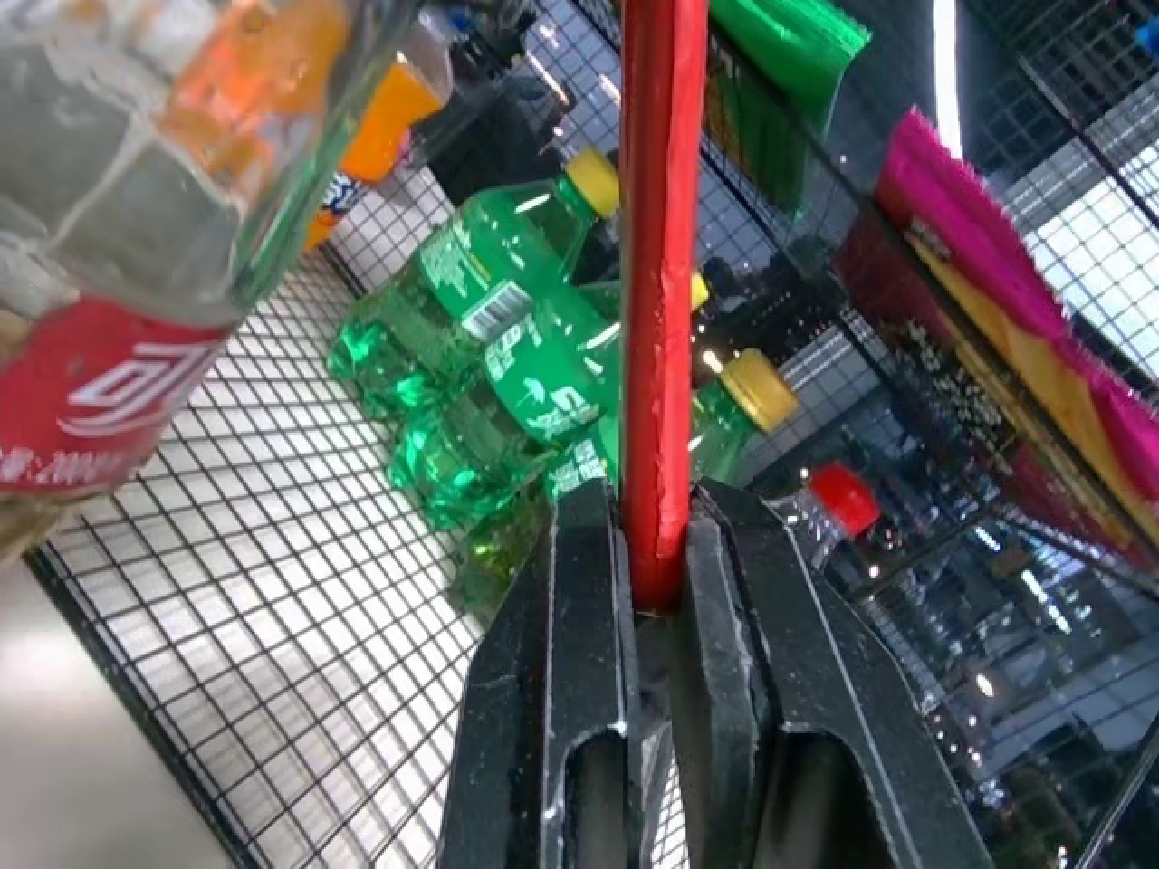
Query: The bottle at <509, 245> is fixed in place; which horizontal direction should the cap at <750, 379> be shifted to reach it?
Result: left
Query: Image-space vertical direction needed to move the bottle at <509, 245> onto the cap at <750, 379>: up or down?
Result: down
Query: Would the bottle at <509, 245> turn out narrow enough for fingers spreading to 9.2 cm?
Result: Yes.
